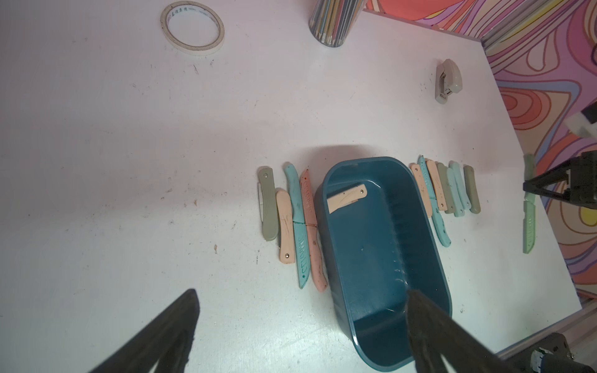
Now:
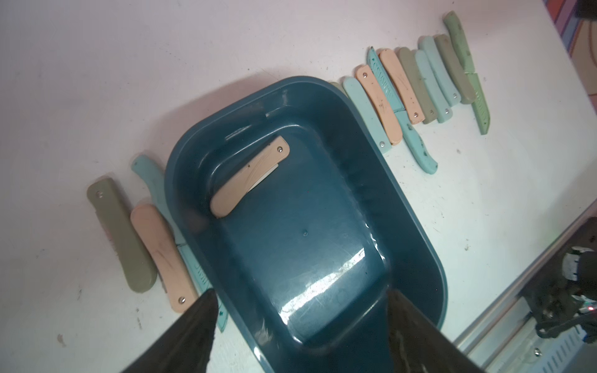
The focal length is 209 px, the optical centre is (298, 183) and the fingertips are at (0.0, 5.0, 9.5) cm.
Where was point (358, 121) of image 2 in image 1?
[418, 194]
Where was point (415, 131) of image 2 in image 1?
[440, 214]
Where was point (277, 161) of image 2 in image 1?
[358, 197]
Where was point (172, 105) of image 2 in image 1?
[310, 144]
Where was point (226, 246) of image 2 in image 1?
[328, 234]
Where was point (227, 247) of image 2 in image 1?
[329, 235]
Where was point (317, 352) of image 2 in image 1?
[359, 333]
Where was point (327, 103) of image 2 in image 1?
[400, 177]
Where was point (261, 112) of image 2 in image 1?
[355, 167]
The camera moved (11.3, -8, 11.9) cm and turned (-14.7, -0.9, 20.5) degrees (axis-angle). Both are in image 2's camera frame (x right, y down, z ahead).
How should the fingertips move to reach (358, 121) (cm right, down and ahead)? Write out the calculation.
Match in image 1: (418, 194)
Lens distortion: small
With the camera's turn undone = (418, 194) rotated by (14.7, 0.9, -20.5) degrees = (414, 94)
Parallax in x = 414 − 358 = 56 px
Pixels from centre = 414 − 298 = 116 px
Depth = (focal length × move right − pixels from centre × move ahead) / parallax = (209 × 11.3 − 116 × 11.9) / 56 = (2361.7 − 1380.4) / 56 = 981.3 / 56 = 17.5 cm
Right of the camera ≈ 5.0 cm
Down from the camera ≈ -4.8 cm
Offset = (right, down, depth) − fingertips = (5.0, -4.8, 17.5) − (0.0, 5.0, 9.5) = (5.0, -9.8, 8.0) cm
Would closing now pinch that exact spot? no
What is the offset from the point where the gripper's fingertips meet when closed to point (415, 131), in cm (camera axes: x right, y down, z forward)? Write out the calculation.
Match in image 1: (440, 214)
Lens distortion: small
With the camera's turn undone = (440, 214) rotated by (14.7, 0.9, -20.5) degrees = (441, 107)
Parallax in x = 441 − 415 = 26 px
Pixels from centre = 441 − 298 = 143 px
Depth = (focal length × move right − pixels from centre × move ahead) / parallax = (209 × 11.3 − 143 × 11.9) / 26 = (2361.7 − 1701.7) / 26 = 660 / 26 = 25.4 cm
Right of the camera ≈ 14.2 cm
Down from the camera ≈ -6.0 cm
Offset = (right, down, depth) − fingertips = (14.2, -6.0, 25.4) − (0.0, 5.0, 9.5) = (14.2, -11.0, 15.9) cm
Would closing now pinch that exact spot? no
